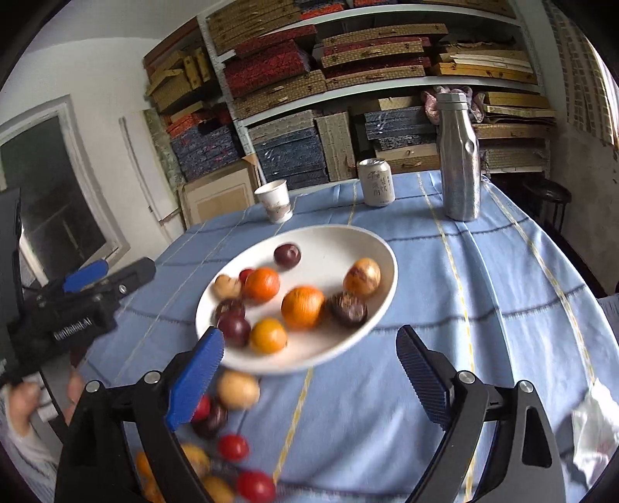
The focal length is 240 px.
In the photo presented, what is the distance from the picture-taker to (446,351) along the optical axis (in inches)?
7.12

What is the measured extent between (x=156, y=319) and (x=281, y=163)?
47.08 inches

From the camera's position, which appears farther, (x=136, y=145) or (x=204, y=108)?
(x=204, y=108)

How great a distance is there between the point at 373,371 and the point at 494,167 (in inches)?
52.21

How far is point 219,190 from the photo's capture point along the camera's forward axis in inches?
53.98

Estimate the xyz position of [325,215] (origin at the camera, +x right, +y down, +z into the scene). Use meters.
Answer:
(0.029, -0.101, 0.494)

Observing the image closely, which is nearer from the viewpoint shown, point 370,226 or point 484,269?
point 484,269

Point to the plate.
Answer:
(310, 236)

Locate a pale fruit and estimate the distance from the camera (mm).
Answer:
(237,389), 187 mm

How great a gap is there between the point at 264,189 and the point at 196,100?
149.7cm

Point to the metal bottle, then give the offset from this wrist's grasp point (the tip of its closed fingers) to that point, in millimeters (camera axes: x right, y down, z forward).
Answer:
(459, 155), offset (223, -201, 155)

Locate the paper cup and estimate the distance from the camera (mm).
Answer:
(274,200), 500 mm

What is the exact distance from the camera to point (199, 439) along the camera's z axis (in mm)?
170

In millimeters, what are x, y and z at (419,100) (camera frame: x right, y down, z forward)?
(625, -944, 1035)

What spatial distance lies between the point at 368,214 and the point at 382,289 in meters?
0.236

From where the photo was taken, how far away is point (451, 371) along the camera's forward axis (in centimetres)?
7.1

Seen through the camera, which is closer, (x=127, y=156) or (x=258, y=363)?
(x=258, y=363)

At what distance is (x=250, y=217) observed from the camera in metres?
0.617

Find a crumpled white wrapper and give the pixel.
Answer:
(592,433)

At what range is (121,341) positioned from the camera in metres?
0.329

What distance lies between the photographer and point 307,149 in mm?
1253

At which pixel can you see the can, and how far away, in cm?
(375, 182), 42.4 cm

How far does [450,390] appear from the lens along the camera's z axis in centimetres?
6.2
